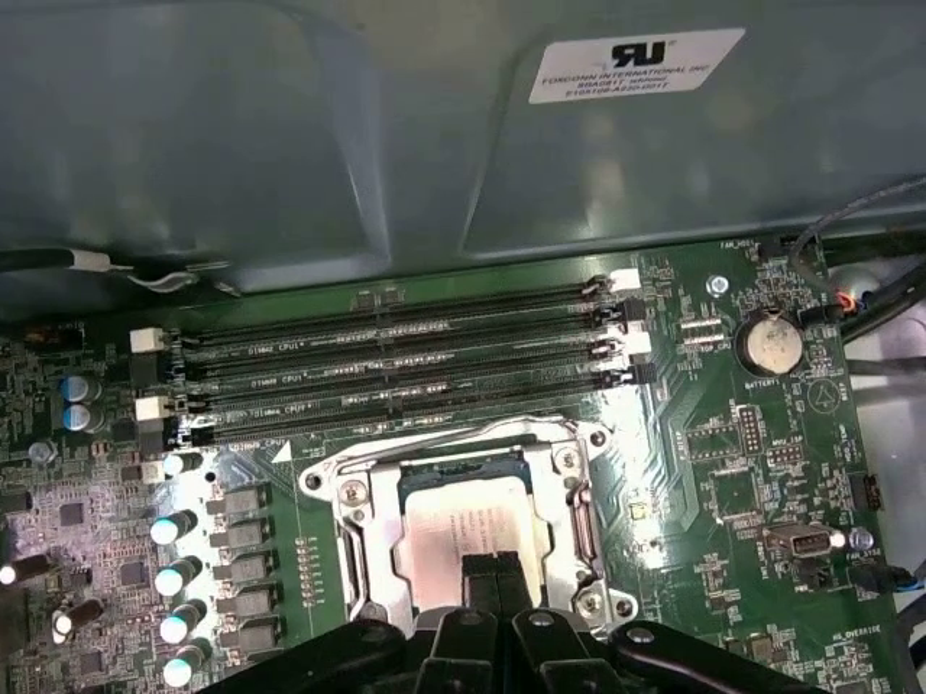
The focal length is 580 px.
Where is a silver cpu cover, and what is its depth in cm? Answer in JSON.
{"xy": [523, 498], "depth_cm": 18.1}
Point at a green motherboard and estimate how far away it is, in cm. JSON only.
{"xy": [734, 459], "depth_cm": 19.7}
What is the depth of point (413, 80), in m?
0.086
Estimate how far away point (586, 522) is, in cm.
18.4
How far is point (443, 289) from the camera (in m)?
0.193
